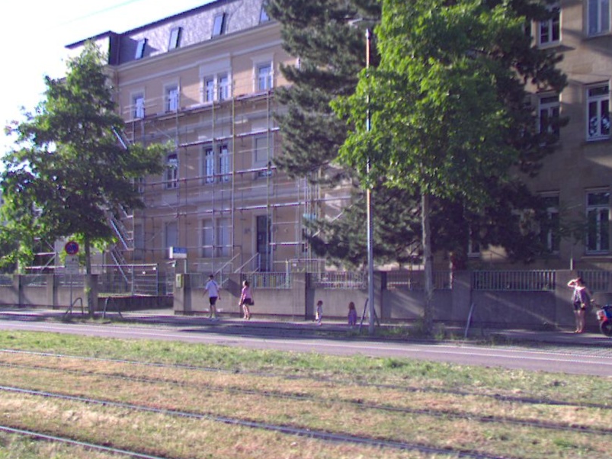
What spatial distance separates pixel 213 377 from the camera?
10.5 m

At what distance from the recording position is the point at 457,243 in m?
26.4

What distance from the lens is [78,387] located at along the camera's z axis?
9.30 m

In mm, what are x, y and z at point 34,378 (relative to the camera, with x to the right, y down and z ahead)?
(-3668, 1958, 10017)

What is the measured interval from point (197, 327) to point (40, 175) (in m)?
8.37

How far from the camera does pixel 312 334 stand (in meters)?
24.7

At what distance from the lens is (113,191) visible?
98.4 ft

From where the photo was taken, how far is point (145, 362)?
12.8 metres

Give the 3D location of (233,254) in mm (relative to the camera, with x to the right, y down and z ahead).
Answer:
(-4186, 1390, 43674)

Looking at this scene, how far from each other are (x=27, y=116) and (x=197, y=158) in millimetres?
16309

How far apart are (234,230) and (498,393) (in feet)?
115

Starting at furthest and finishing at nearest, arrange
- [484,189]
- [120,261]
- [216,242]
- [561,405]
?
[120,261] > [216,242] > [484,189] > [561,405]

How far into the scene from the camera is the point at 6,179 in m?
28.3

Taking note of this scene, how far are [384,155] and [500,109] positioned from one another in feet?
9.75

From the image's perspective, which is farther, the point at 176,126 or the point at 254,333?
the point at 176,126

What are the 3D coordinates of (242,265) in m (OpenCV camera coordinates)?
(-3.62, 2.02, 43.18)

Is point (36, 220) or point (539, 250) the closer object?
point (539, 250)

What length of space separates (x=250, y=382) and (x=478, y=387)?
2.95 meters

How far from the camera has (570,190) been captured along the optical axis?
1239 inches

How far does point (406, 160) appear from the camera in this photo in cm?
1992

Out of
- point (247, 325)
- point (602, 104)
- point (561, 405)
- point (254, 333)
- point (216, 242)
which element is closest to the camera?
point (561, 405)

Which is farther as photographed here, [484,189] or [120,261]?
[120,261]

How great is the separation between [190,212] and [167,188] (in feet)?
10.0
